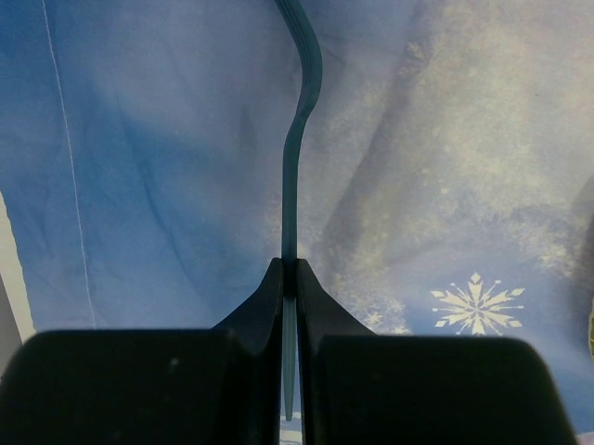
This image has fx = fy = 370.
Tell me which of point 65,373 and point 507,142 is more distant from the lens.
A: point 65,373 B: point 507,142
B
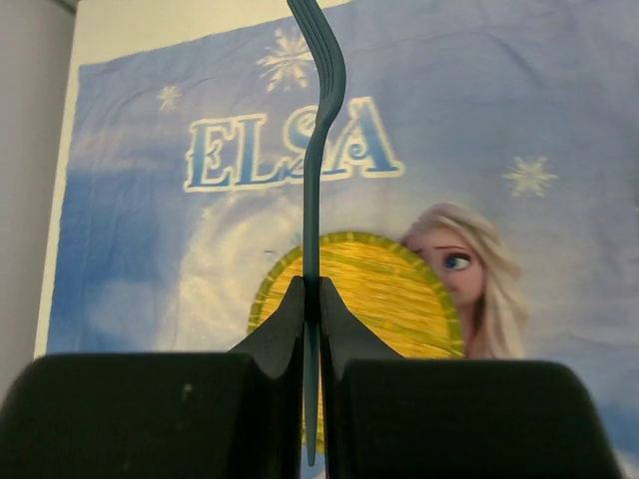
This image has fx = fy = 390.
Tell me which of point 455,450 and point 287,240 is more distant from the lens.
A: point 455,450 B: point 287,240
B
